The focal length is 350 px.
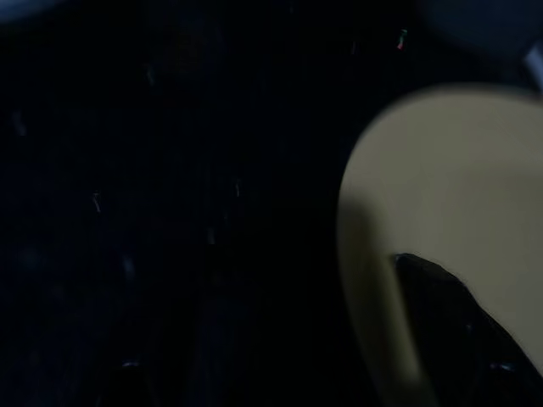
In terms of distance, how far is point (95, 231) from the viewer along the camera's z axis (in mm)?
121

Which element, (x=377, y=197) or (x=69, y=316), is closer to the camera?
(x=69, y=316)

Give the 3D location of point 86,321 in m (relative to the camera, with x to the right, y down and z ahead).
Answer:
(-0.057, 0.035, 0.103)

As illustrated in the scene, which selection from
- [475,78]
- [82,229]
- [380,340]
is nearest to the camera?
[380,340]

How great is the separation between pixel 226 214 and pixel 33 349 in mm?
74

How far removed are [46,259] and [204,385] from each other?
65mm

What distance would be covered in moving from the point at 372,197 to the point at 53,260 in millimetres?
114

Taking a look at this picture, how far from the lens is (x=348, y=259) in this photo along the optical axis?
11.1 cm

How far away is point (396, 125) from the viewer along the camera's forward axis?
0.509 ft

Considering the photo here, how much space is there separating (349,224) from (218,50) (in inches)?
5.50

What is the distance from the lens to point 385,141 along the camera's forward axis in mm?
148

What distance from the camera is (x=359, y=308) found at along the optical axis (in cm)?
10.2

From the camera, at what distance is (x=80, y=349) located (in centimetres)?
9.8

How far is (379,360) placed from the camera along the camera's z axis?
0.094 m

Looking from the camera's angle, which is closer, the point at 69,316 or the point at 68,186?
the point at 69,316

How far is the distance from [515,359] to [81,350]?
108 mm

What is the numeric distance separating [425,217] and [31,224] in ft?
0.483

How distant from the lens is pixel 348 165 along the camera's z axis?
13.5cm

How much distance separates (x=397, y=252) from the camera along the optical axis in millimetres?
123

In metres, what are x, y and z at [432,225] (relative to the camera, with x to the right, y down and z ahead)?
(0.063, 0.009, 0.137)

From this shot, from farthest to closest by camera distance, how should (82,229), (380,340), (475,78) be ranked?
(475,78), (82,229), (380,340)

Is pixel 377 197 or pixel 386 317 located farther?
pixel 377 197

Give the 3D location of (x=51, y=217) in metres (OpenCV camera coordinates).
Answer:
(-0.080, 0.005, 0.121)
